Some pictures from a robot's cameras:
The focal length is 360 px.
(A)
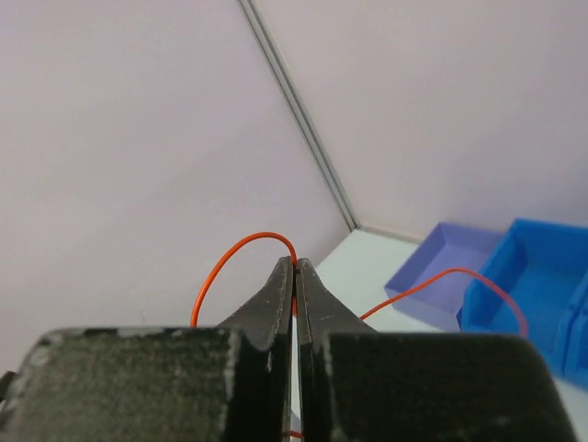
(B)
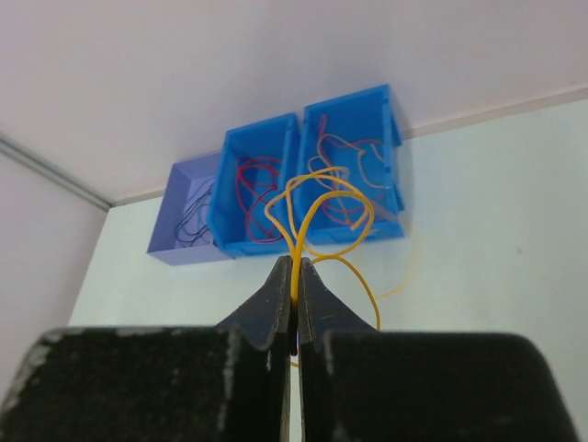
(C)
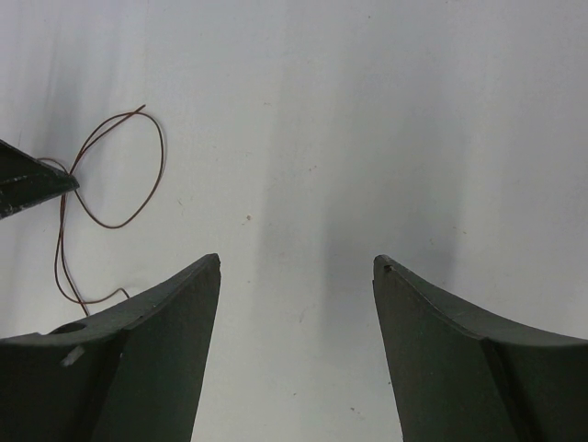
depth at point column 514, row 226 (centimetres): 18.8
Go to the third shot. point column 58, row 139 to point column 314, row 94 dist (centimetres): 29.5
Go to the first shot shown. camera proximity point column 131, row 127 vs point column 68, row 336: point column 68, row 336
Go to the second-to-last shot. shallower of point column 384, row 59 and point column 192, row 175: point column 384, row 59
